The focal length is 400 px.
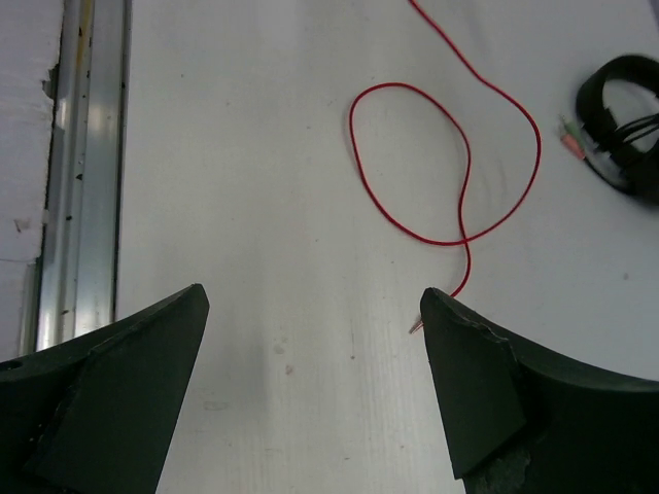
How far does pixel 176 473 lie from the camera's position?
0.769 feet

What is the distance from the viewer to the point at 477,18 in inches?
17.55

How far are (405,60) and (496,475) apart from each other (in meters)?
0.385

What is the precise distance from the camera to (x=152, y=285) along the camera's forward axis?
256mm

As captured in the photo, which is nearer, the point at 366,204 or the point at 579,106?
the point at 366,204

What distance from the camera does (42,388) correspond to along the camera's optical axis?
0.214 feet

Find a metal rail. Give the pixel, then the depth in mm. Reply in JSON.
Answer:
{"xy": [76, 154], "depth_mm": 264}

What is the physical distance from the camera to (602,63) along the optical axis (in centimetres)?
51.6

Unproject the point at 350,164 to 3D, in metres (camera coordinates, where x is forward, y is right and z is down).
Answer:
(0.335, 0.017, -0.074)

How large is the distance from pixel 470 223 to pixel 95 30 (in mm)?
336

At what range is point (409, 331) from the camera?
1.030ft

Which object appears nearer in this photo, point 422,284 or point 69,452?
point 69,452

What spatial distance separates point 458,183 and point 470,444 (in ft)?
1.002

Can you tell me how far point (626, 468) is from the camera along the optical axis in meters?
0.053

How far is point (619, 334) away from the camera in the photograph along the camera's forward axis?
0.399 m

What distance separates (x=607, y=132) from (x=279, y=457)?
1.497ft

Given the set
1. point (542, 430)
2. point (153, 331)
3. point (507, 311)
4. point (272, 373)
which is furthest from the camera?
point (507, 311)

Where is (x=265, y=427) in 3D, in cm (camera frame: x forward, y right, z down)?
(25.8, -4.2, 11.2)
